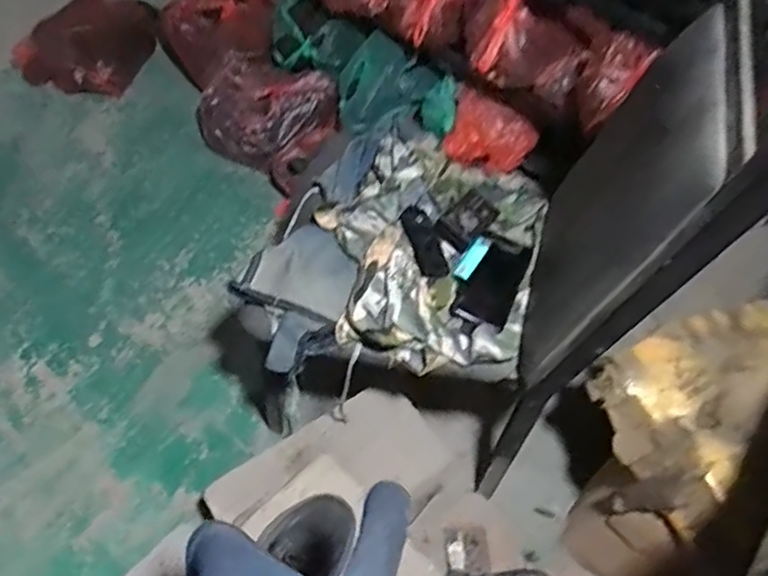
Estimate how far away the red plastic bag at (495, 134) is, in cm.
137.1
